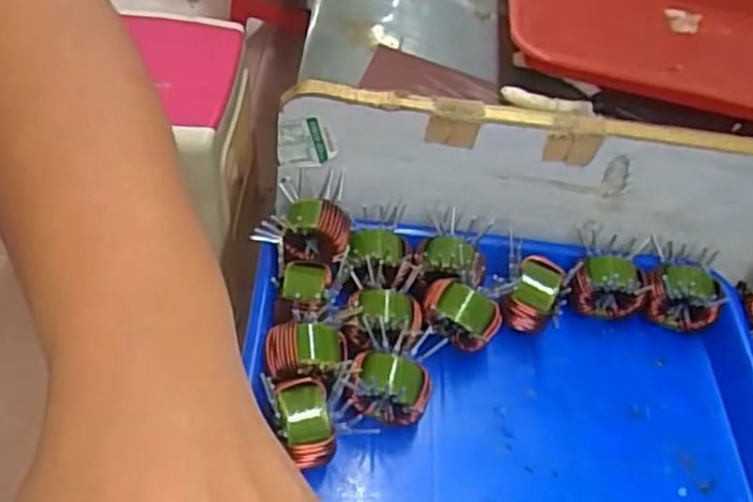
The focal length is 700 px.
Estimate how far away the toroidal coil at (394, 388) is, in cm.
42.0
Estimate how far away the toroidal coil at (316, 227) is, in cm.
46.6
